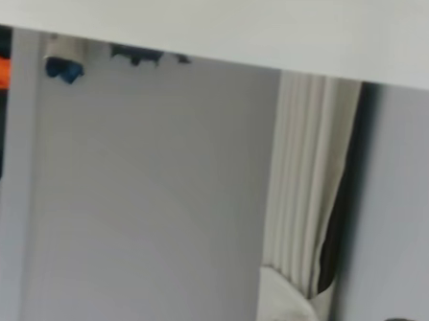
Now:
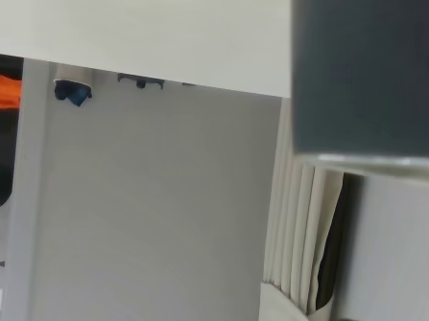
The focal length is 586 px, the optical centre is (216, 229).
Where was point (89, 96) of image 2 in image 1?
[82, 73]
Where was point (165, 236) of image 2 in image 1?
[162, 219]
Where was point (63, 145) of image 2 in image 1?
[55, 125]
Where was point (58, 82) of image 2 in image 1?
[48, 59]
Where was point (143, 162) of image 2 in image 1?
[138, 143]
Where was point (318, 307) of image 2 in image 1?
[319, 290]
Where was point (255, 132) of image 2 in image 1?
[254, 112]
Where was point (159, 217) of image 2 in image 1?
[155, 199]
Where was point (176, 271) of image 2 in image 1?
[173, 255]
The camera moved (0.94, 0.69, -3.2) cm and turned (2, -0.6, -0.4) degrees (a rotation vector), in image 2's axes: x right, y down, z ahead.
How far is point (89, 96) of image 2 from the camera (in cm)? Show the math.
Same point in image 1: (82, 73)
Lens distortion: small
With the camera's turn undone = (82, 73) rotated by (-2, 0.6, 0.4) degrees = (91, 94)
Parallax in x = 91 - 89 = 2 px, too small to triangulate
Depth by eye ~ 132.6 cm
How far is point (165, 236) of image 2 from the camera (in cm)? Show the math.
Same point in image 1: (162, 219)
Lens distortion: small
With the camera's turn undone = (162, 219) rotated by (-2, 0.6, 0.4) degrees = (168, 239)
Parallax in x = 168 - 165 = 3 px, too small to triangulate
Depth by eye ~ 134.2 cm
